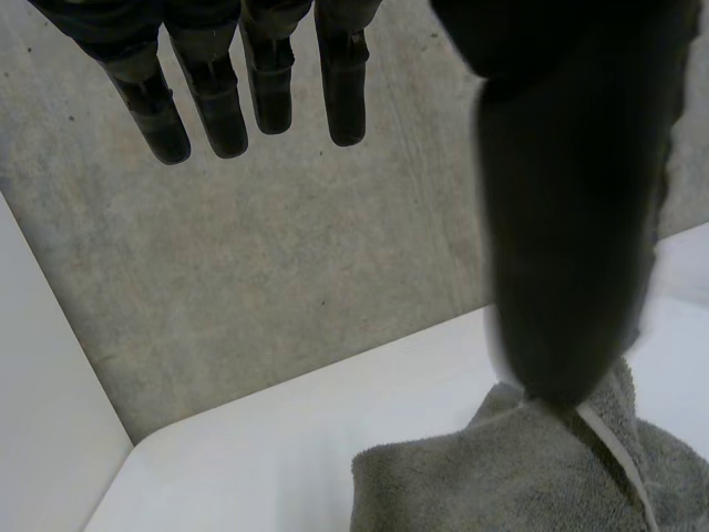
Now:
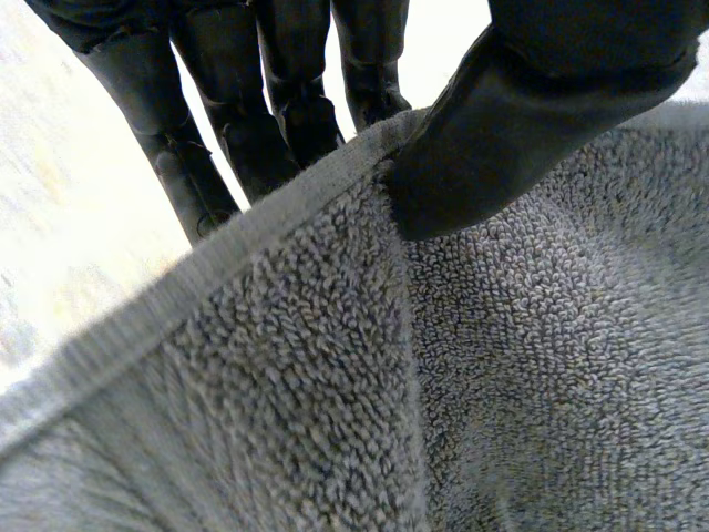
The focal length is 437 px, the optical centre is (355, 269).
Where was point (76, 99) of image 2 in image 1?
out of view
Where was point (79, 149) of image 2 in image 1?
out of view
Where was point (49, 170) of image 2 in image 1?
out of view
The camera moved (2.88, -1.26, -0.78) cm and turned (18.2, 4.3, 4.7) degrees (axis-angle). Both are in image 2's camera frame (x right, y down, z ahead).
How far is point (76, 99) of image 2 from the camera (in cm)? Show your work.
Same point in image 1: out of view, so can't triangulate
Depth by eye ≈ 61.9 cm
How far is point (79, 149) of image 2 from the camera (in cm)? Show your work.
Same point in image 1: out of view, so can't triangulate
Depth by eye ≈ 61.8 cm
